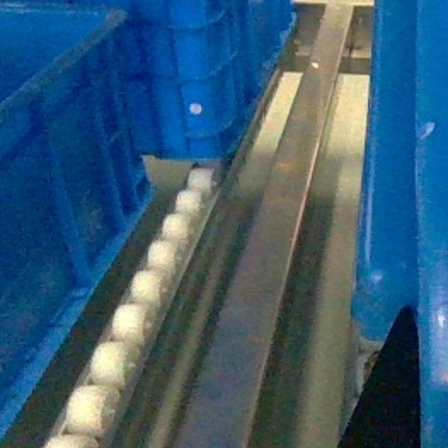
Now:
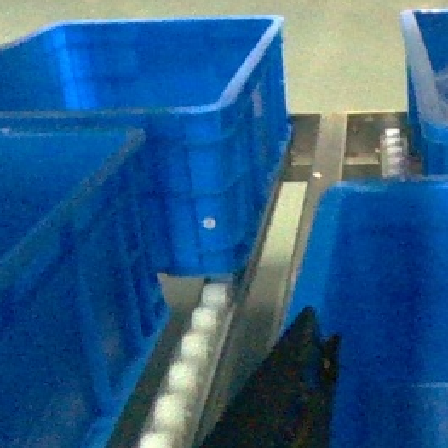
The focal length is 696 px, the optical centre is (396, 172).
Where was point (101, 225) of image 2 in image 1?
[76, 104]
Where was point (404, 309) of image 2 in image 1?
hidden
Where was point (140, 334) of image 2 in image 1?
[120, 212]
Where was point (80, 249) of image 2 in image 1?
[53, 126]
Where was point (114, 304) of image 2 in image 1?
[93, 182]
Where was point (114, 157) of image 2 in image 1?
[91, 37]
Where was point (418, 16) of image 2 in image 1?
out of view
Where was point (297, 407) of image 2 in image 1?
on the gripper
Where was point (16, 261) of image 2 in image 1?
out of view
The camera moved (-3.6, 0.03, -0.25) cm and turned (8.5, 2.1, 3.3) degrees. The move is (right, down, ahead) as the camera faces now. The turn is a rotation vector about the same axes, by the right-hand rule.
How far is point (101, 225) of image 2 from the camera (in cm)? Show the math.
Same point in image 1: (76, 104)
Lens distortion: small
Without the rotation = (76, 104) rotated by (-8.5, -2.1, -3.3) degrees = (45, 227)
Shift in x = 45 - 101 = -56 px
Pixels from centre = 45 - 396 = -351 px
Depth = (focal length * move right - pixels from centre * move ahead) / shift = (696 * (-3.6) - (-351) * (-0.25)) / (-56) = (-2505.6 - 87.75) / (-56) = -2593.35 / (-56) = 46.3 cm
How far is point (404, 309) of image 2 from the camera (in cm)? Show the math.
Same point in image 1: hidden, so can't triangulate
Depth: about 46.8 cm
